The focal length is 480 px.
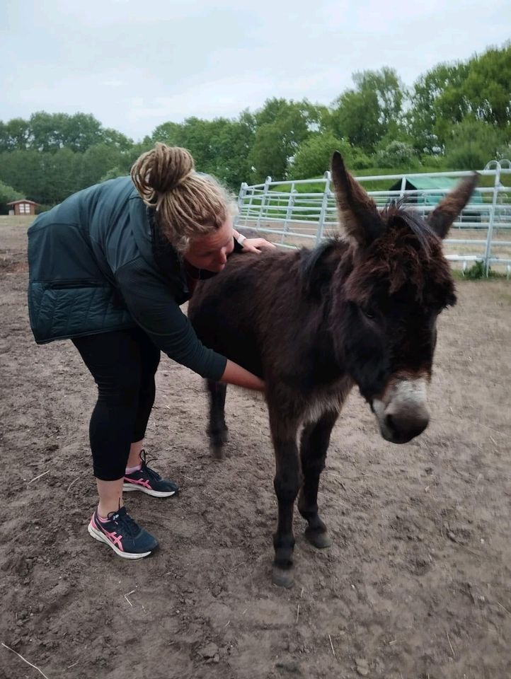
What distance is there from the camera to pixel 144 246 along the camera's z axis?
76.0 inches

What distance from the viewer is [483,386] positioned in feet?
14.9

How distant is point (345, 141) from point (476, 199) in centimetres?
2905

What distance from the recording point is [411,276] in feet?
5.62

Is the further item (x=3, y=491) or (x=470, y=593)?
(x=3, y=491)

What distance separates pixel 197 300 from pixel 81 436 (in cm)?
141

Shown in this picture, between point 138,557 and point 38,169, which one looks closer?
point 138,557

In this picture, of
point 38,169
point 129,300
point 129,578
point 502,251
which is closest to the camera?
point 129,300

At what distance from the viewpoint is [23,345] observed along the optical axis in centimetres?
534

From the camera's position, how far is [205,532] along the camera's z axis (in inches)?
106

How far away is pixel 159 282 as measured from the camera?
2.00 meters

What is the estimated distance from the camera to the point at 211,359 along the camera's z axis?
7.08 feet

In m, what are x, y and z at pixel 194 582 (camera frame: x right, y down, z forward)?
(-0.30, 1.18, 2.33)

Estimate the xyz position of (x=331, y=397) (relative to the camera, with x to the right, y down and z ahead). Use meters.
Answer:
(0.38, 0.29, 2.43)

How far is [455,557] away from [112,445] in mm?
1852

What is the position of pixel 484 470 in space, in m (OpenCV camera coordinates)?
(1.55, 0.89, 3.26)

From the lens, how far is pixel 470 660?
1957 millimetres

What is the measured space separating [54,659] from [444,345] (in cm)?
496

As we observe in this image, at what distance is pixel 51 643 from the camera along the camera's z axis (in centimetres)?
198

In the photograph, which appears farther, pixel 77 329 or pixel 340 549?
pixel 340 549

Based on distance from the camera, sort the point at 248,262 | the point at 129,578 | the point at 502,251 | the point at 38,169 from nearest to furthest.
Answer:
the point at 129,578, the point at 248,262, the point at 502,251, the point at 38,169

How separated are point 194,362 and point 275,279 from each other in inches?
29.0

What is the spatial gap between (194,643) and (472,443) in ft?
8.18
